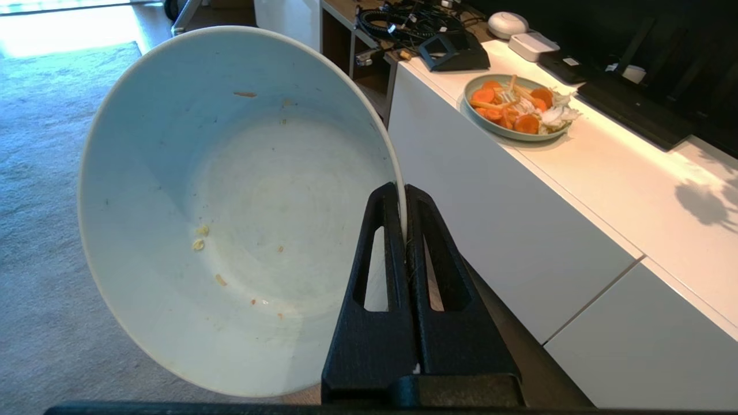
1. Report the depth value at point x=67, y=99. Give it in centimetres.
126.6 centimetres.
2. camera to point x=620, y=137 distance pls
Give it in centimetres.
68.1 centimetres.
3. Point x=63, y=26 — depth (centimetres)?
160.0 centimetres.
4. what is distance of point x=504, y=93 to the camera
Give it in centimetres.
67.0 centimetres.
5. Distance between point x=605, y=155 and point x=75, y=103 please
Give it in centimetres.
156.2 centimetres.
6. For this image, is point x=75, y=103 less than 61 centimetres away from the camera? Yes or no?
No.
